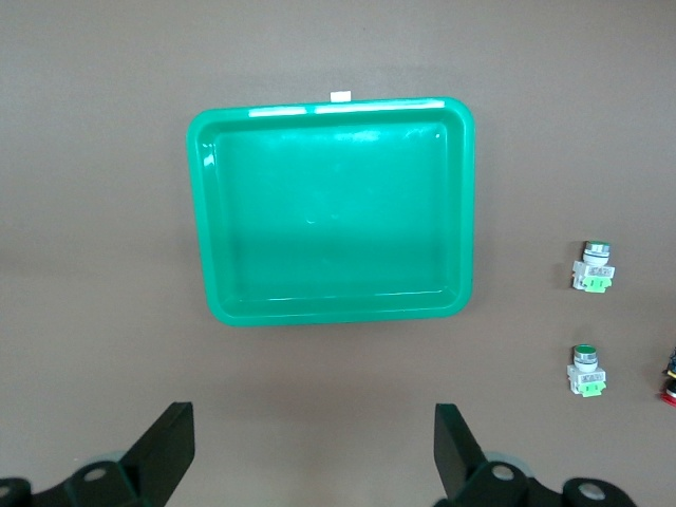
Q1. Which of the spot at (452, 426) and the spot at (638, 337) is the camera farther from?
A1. The spot at (638, 337).

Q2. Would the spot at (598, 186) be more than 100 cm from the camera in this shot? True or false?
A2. False.

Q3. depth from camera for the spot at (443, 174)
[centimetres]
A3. Approx. 50.4 cm.

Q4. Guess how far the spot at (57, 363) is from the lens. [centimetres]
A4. Approx. 56.5 cm.

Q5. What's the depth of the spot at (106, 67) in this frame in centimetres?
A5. Approx. 47.5 cm.

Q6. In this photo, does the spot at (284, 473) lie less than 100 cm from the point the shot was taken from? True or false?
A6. True.

